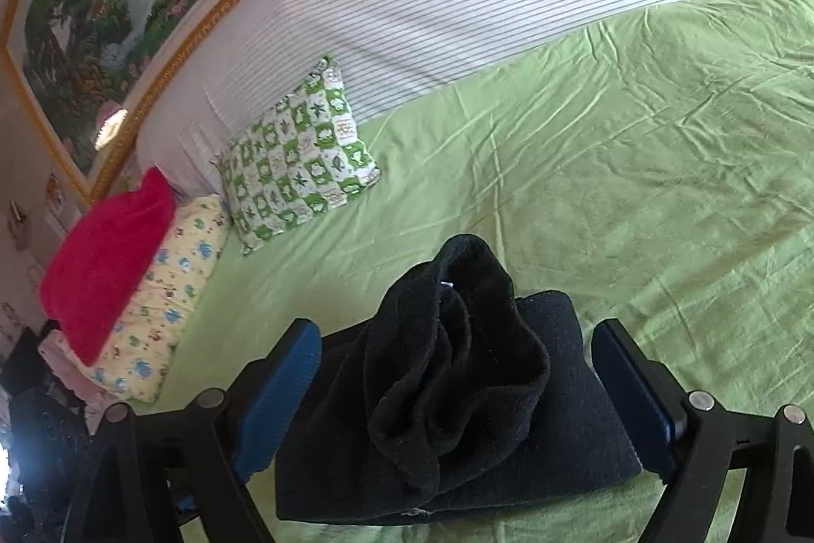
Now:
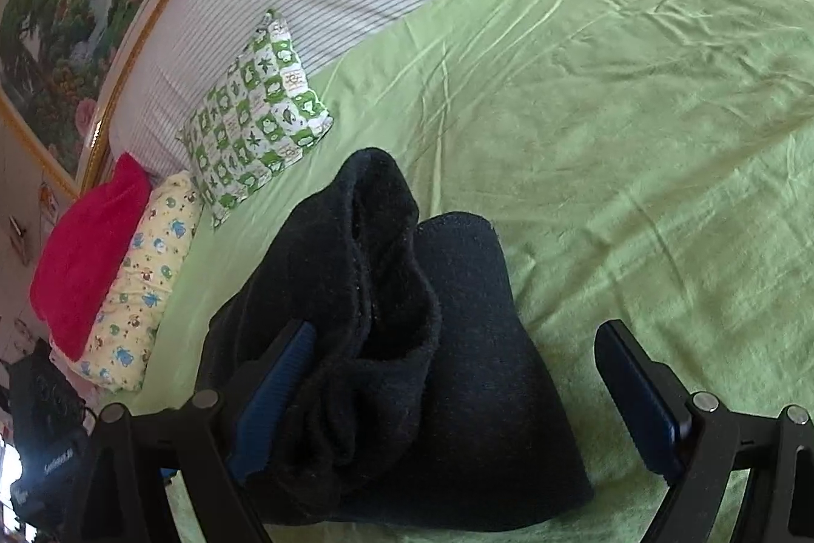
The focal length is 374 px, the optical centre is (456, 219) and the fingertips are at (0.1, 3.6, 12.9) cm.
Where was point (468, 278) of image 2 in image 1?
[565, 335]
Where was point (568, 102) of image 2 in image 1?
[612, 199]
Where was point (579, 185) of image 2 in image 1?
[624, 272]
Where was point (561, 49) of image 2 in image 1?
[604, 148]
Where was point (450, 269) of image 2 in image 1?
[554, 329]
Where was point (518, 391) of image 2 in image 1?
[597, 406]
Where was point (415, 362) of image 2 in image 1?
[532, 388]
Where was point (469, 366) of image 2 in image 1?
[571, 389]
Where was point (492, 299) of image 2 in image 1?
[579, 349]
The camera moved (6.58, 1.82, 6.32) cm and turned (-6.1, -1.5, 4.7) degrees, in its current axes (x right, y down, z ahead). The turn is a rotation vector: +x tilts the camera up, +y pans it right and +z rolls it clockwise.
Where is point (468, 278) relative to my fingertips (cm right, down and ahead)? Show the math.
Same point in image 1: (565, 335)
Lens distortion: too large to triangulate
Depth: about 13.8 cm
Right of the camera = (x - centre x) * depth / focal length = (468 - 456) * 13.8 / 374 = 0.4 cm
Down from the camera = (y - centre y) * depth / focal length = (278 - 219) * 13.8 / 374 = 2.2 cm
From the fingertips = (right, down, depth) - fingertips = (0.4, 2.2, 13.8) - (0.1, 3.6, 12.9) = (0.3, -1.4, 0.9) cm
If I closed now, would that point be between the fingertips? maybe
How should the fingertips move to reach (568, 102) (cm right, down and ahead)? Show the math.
Same point in image 1: (612, 199)
Lens distortion: too large to triangulate
Depth: about 23.6 cm
Right of the camera: about 7.5 cm
Down from the camera: about -7.9 cm
From the fingertips = (right, down, depth) - fingertips = (7.5, -7.9, 23.6) - (0.1, 3.6, 12.9) = (7.4, -11.5, 10.7) cm
If I closed now, would that point be between the fingertips? no
